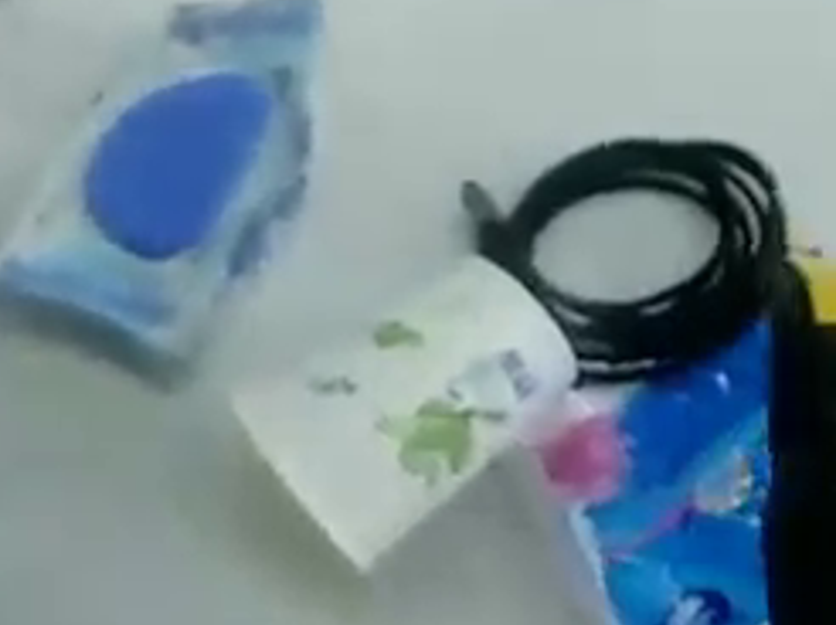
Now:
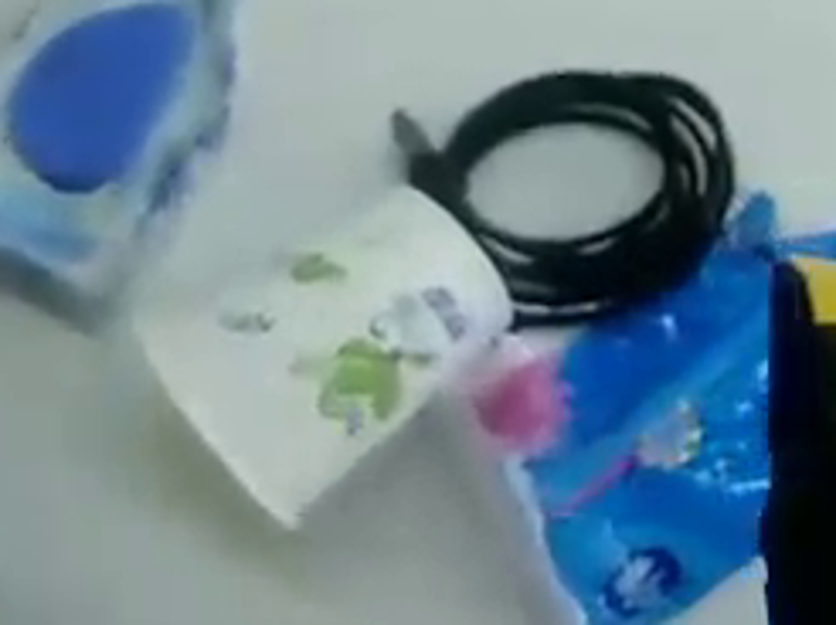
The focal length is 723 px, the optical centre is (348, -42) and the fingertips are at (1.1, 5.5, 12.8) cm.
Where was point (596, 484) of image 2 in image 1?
[654, 530]
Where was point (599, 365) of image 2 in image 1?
[658, 418]
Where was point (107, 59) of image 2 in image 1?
[182, 129]
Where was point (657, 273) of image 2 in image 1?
[714, 332]
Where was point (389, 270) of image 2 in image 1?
[463, 335]
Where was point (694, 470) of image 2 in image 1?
[745, 515]
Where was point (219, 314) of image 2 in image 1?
[306, 378]
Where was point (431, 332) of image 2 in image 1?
[502, 392]
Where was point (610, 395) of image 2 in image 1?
[668, 447]
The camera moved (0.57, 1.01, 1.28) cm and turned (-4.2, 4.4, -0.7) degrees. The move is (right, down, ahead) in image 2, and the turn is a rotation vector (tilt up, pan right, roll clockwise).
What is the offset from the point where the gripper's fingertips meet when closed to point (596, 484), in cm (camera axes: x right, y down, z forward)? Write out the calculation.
In image 1: (654, 530)
Lens distortion: too large to triangulate
Depth by eye ≈ 13.5 cm
Right of the camera ≈ 6.1 cm
Down from the camera ≈ 12.9 cm
From the fingertips = (right, down, depth) − fingertips = (6.1, 12.9, 13.5) − (1.1, 5.5, 12.8) = (5.0, 7.4, 0.7) cm
Would closing now pinch that exact spot? no
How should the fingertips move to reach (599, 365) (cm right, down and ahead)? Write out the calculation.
In image 1: (658, 418)
Lens distortion: too large to triangulate
Depth by eye ≈ 17.4 cm
Right of the camera ≈ 7.2 cm
Down from the camera ≈ 11.7 cm
From the fingertips = (right, down, depth) − fingertips = (7.2, 11.7, 17.4) − (1.1, 5.5, 12.8) = (6.1, 6.2, 4.6) cm
Would closing now pinch that exact spot? no
